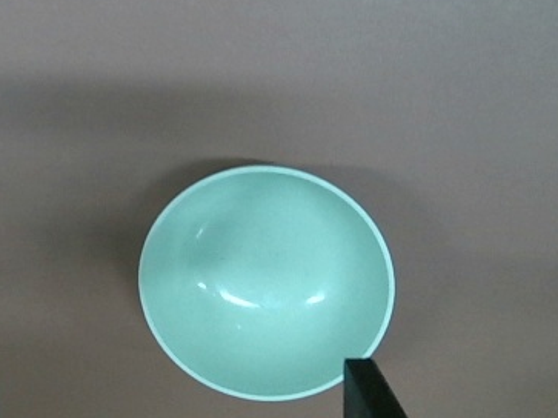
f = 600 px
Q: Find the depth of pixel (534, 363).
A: 15.2 in
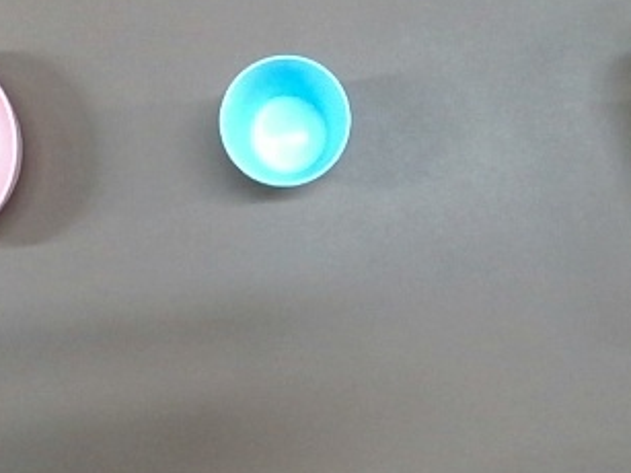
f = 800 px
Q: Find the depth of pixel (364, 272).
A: 21.8 in
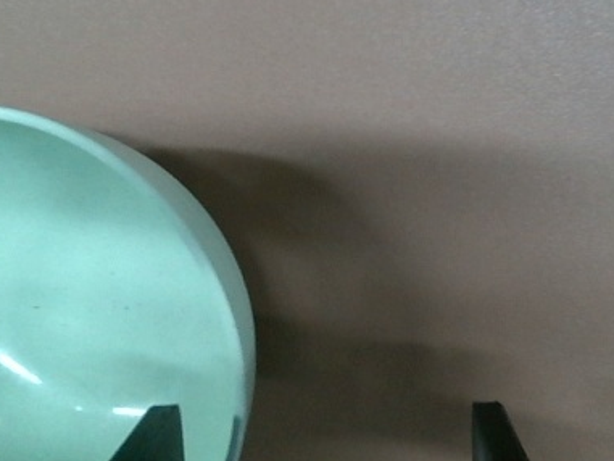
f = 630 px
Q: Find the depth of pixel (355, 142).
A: 7.3 in
